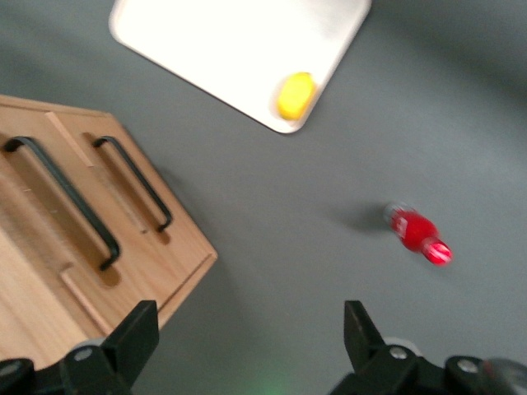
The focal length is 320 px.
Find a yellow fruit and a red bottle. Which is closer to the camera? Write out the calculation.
Yellow fruit: at (296, 95), depth ≈ 51.0 cm
Red bottle: at (419, 233), depth ≈ 44.1 cm
Comparison: 44.1 < 51.0
Closer: red bottle
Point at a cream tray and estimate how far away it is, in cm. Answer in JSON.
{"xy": [205, 49], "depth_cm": 55.5}
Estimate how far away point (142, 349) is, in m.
0.124
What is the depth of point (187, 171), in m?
0.603
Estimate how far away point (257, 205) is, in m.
0.599
